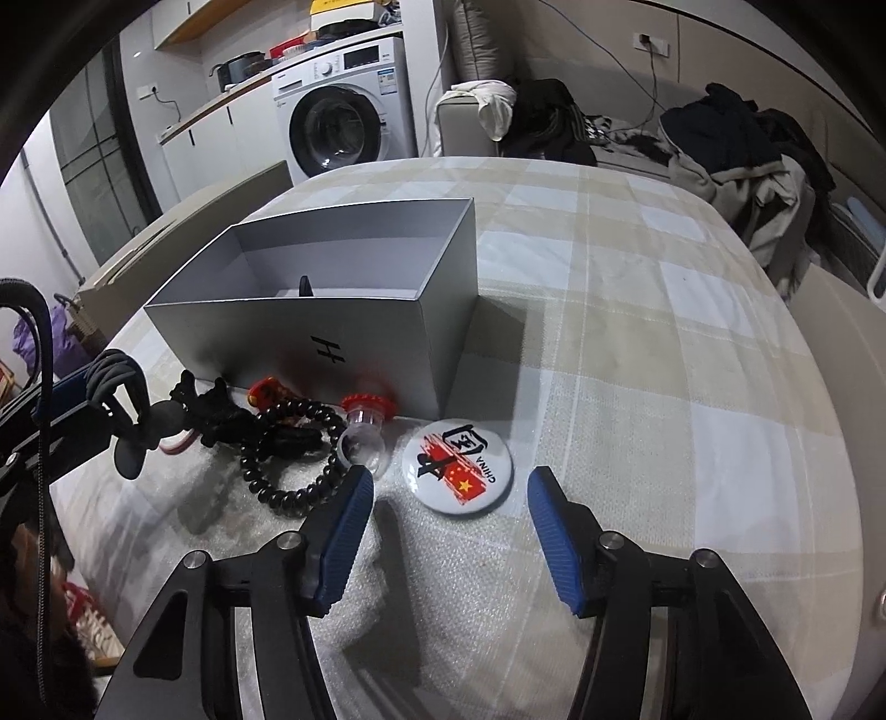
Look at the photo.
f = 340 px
The span of the round badge from edge to edge is 4.3 cm.
Between the grey box and the washing machine, the one more in the foreground is the grey box.
The round badge appears at a camera distance of 12.6 cm.
